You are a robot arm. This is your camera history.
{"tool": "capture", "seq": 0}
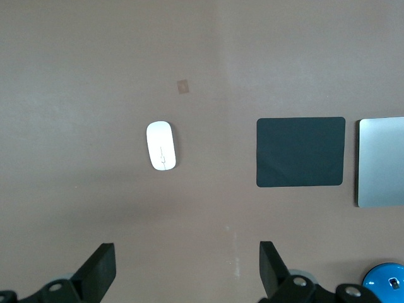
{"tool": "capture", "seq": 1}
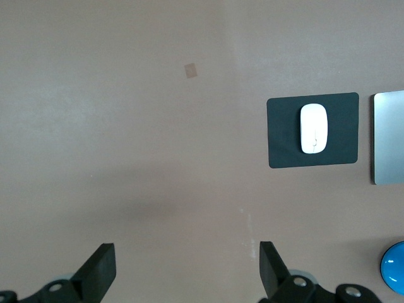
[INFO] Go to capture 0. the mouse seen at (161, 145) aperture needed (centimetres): 6
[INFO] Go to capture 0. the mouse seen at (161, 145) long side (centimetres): 11
